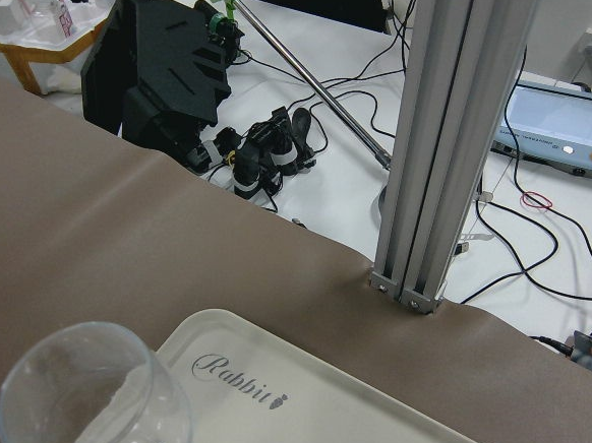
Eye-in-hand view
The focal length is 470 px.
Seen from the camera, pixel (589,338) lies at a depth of 20 inches.
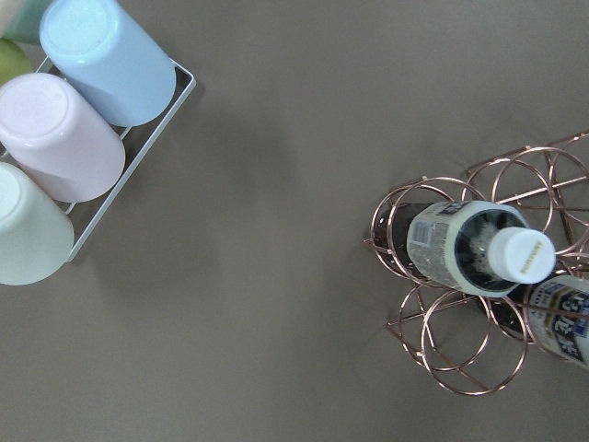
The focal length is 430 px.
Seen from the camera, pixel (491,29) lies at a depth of 19 inches.
